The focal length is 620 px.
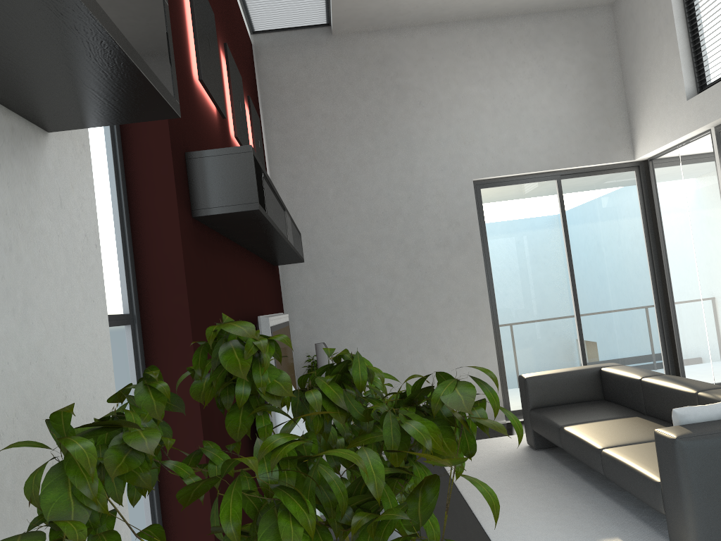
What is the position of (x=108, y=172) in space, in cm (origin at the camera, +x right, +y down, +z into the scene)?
(-98, -38, 243)

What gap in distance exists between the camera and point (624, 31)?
22.6 ft

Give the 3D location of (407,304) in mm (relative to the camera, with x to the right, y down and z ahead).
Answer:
(514, 375, 6850)

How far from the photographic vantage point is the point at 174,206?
2585 mm

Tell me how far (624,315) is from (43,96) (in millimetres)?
6904

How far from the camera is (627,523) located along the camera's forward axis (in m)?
3.69

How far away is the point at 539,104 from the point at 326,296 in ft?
10.6

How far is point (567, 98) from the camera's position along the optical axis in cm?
703

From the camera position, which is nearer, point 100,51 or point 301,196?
point 100,51

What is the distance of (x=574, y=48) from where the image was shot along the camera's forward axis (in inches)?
278

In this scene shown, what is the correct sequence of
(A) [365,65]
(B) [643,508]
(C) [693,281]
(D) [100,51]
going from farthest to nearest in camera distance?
1. (A) [365,65]
2. (C) [693,281]
3. (B) [643,508]
4. (D) [100,51]

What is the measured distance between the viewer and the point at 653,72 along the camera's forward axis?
6.42 meters

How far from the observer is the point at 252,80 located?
647 centimetres

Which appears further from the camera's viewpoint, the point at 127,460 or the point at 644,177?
the point at 644,177

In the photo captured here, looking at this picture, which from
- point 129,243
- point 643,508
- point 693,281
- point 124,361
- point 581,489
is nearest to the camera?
point 124,361

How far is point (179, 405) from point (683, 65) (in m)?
6.30

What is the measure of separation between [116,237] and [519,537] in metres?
2.84

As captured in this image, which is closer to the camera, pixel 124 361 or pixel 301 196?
pixel 124 361

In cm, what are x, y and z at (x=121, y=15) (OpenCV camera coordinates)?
(-42, -44, 109)

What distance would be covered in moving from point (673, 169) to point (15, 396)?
6.80 m

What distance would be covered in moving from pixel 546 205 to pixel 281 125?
3095mm

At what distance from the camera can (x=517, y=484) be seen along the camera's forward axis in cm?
465

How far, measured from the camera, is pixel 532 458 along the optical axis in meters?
5.30
